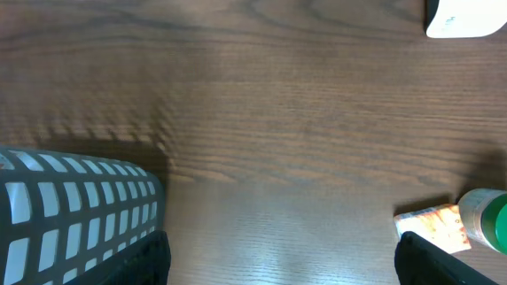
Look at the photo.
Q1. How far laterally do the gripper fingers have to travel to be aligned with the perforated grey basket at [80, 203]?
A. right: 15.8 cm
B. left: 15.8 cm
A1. B. left: 15.8 cm

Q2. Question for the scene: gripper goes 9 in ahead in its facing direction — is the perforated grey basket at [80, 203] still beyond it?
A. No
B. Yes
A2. A. No

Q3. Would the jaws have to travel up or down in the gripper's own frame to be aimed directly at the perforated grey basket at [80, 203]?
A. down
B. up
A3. A. down

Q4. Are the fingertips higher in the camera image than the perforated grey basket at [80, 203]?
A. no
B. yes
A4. A. no

